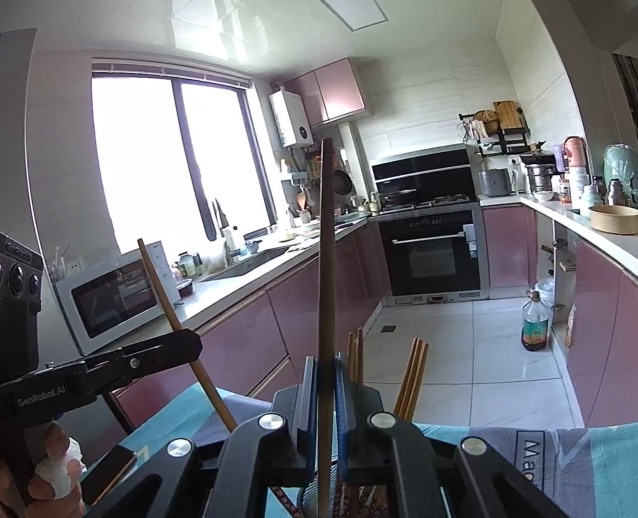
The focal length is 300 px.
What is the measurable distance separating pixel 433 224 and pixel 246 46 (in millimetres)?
1911

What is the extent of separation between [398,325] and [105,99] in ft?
7.998

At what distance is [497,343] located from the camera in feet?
4.922

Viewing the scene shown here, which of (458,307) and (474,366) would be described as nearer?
(474,366)

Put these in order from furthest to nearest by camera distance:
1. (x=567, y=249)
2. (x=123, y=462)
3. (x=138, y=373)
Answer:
(x=567, y=249)
(x=123, y=462)
(x=138, y=373)

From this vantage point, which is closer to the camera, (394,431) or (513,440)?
(394,431)

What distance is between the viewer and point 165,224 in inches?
59.57

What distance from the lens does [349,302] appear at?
1.860 meters

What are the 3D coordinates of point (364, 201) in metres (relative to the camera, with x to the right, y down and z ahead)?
(0.420, -0.538, 2.679)

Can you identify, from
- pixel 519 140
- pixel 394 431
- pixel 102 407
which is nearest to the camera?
pixel 394 431

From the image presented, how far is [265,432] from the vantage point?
2.68 inches

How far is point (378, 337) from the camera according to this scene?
199.0 centimetres

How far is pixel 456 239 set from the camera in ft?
6.663

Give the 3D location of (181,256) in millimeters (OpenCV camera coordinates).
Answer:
(-729, -27, 1456)

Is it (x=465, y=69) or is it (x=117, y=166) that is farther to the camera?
(x=465, y=69)

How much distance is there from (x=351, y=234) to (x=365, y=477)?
2024 mm

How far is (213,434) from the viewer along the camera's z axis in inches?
15.76

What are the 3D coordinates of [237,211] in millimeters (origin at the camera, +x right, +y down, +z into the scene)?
(-595, -355, 2087)

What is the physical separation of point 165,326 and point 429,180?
2294 millimetres

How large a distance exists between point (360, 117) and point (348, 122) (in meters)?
0.122

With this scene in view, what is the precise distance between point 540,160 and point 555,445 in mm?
1804

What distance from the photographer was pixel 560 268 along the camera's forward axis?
1166 millimetres

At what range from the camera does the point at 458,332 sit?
5.731 ft
